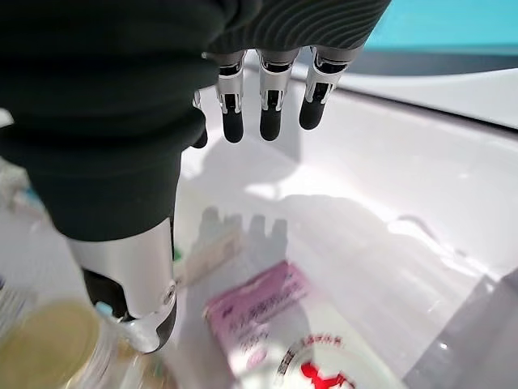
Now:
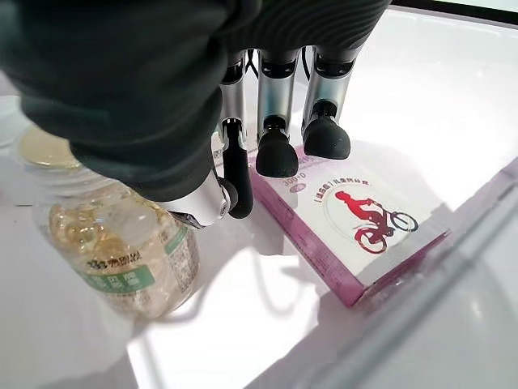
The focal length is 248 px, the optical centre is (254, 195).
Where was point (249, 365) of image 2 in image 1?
out of view
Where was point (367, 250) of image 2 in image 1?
out of view
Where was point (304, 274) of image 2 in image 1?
out of view
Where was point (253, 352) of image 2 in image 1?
out of view
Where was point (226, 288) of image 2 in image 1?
out of view
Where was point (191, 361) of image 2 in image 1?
out of view
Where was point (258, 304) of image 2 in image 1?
out of view
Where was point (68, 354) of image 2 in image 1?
out of view
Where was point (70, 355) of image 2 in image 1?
out of view
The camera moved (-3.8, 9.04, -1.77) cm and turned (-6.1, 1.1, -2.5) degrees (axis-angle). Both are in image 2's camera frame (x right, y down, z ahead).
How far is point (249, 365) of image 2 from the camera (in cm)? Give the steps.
In image 1: out of view, so can't triangulate
Depth ≈ 13.8 cm
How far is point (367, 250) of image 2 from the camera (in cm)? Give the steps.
In image 1: out of view, so can't triangulate
Depth ≈ 15.2 cm
